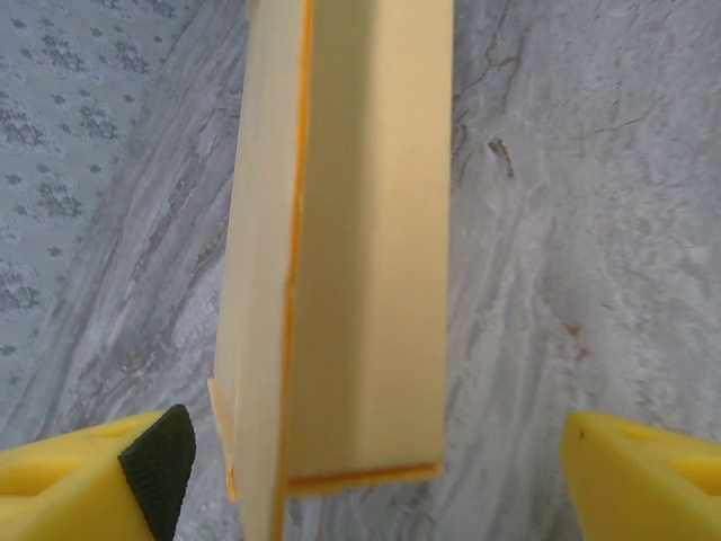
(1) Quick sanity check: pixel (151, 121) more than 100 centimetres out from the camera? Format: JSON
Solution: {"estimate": false}
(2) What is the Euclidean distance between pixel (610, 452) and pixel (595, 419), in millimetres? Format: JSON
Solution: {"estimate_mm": 9}
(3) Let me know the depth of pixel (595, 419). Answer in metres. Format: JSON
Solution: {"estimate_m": 0.083}
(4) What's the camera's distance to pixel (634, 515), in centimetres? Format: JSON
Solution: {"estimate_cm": 6.8}
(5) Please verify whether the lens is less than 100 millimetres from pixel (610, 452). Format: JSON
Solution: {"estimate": true}
